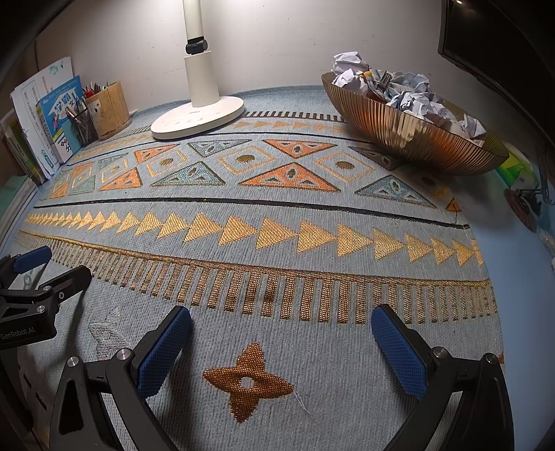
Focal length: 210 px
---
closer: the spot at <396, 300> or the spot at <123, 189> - the spot at <396, 300>
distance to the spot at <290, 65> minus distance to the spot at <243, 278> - 7.3 in
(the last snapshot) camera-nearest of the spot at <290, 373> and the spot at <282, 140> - the spot at <290, 373>
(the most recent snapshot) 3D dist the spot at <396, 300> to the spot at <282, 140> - 7.9 in
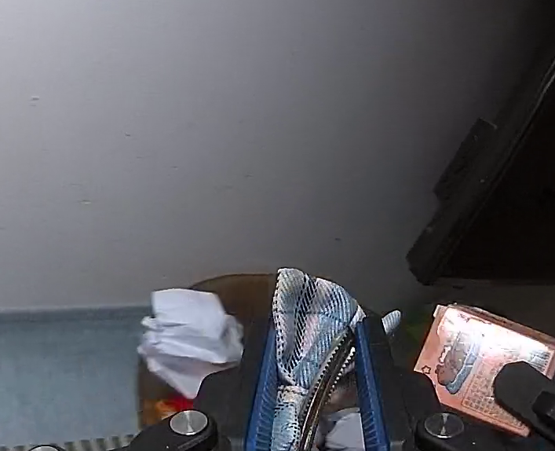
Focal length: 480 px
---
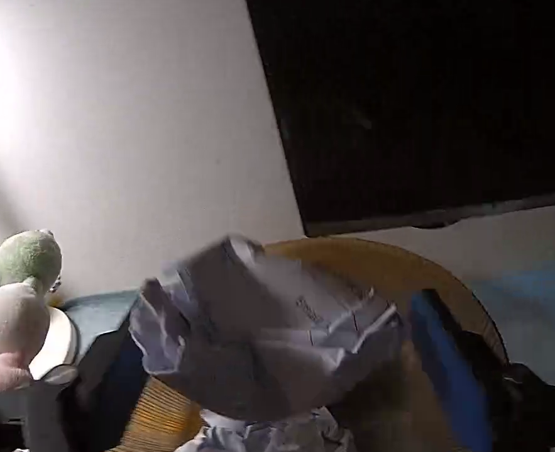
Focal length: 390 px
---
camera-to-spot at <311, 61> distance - 5.5 in
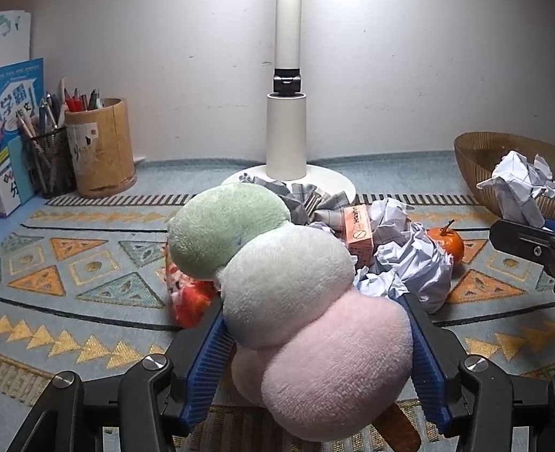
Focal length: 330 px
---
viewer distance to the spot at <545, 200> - 8.9 in
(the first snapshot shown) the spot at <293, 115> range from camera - 10.7 in
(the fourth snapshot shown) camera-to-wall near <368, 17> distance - 14.1 in
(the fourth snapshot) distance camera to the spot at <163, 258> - 11.4 in
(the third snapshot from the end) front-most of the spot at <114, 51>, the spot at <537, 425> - the spot at <537, 425>
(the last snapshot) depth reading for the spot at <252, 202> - 5.1 in
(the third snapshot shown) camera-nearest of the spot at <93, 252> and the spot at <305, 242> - the spot at <305, 242>
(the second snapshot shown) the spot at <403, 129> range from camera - 15.0 in
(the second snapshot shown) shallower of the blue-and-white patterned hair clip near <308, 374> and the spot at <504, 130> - the blue-and-white patterned hair clip near <308, 374>
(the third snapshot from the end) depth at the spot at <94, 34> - 8.3 in
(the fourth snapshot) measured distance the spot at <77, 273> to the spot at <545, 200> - 17.1 in
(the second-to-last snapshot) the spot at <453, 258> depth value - 12.4 in
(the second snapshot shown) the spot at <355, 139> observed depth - 14.0 in
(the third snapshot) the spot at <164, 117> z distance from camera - 10.9 in
